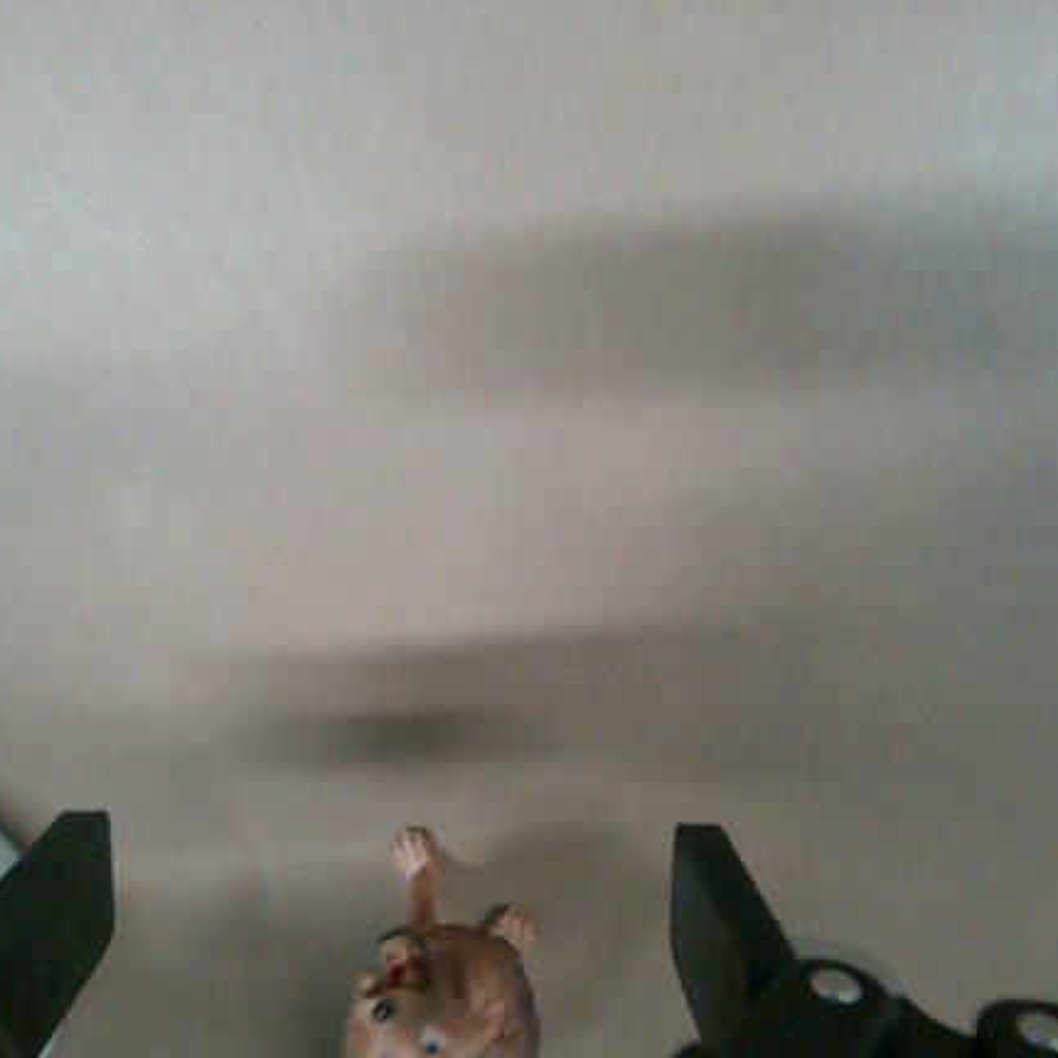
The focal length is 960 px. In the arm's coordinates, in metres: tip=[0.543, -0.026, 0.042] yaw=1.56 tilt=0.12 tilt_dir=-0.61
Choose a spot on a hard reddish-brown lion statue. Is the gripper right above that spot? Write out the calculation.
Hard reddish-brown lion statue: pixel (446, 1000)
Spot straight below the gripper: (420, 760)
Offset right in the picture: about 0.010 m
Offset up in the picture: about -0.013 m
Picture right, in the arm's axes = (cos(yaw), sin(yaw)) = (cos(1.56), sin(1.56)) = (0.011, 1.000)
Picture up, in the arm's axes = (-sin(yaw), cos(yaw)) = (-1.000, 0.011)
Move = offset right * picture right + offset up * picture up = 0.010 * (0.011, 1.000) + (-0.013) * (-1.000, 0.011) = (0.013, 0.010) m
New position = tip + move = (0.543, -0.026) + (0.013, 0.010) = (0.556, -0.016) m
Distance to move = sqrt(0.013^2 + 0.010^2) = 0.016 m
Lined up (within 0.02 m)? 0.016 < 0.02, so yes
